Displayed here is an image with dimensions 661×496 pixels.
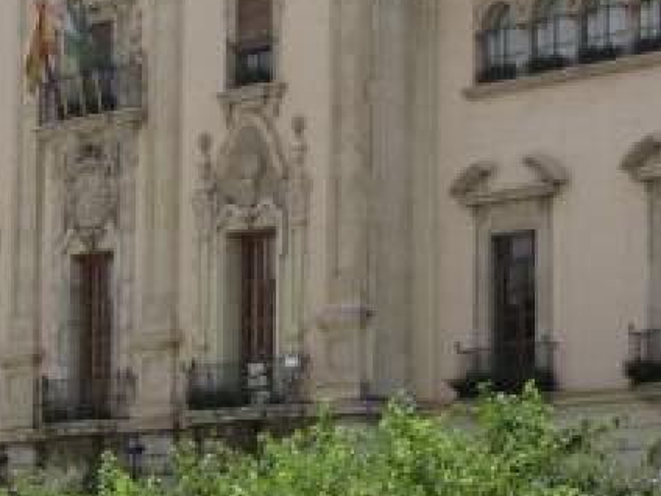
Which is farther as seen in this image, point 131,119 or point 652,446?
point 131,119

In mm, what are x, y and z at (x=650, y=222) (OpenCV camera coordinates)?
(4087, -330, 39539)

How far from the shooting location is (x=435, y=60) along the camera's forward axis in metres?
42.6

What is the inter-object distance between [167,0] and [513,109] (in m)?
6.59

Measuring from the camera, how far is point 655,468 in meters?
38.1

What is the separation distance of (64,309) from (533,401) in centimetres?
1225

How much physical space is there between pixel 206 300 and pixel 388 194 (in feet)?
11.6

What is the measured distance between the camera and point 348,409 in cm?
4165

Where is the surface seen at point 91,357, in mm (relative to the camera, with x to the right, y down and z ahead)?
(-3581, 1643, 46335)

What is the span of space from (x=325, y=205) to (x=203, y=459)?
14.2ft

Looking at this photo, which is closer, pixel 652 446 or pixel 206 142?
pixel 652 446

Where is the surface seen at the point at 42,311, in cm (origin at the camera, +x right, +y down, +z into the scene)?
(-436, 96, 4696)

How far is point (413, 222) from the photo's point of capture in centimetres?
4244

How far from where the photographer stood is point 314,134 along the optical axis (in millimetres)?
43003

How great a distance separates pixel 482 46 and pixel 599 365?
16.6ft

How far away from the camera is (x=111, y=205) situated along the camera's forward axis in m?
46.0

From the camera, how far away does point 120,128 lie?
151 ft

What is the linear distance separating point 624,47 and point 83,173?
32.5ft

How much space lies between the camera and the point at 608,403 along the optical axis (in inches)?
1559

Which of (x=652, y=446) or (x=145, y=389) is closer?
(x=652, y=446)

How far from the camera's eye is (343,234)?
42185 mm
